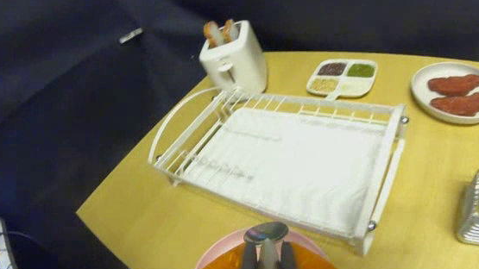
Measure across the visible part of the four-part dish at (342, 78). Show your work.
Actual size ~ 16.0 cm
Edge pixels: (309, 79), (375, 79)
Size in pixels = 375 - 309 = 66 px
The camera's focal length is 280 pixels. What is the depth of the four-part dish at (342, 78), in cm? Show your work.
Depth = focal length * actual size / size in pixels = 280 * 16.0 / 66 = 67.9 cm
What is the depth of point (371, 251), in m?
0.328
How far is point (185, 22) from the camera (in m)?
0.974
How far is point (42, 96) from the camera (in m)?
0.716
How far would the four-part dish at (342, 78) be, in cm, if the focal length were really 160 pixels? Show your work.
Depth = focal length * actual size / size in pixels = 160 * 16.0 / 66 = 38.8 cm
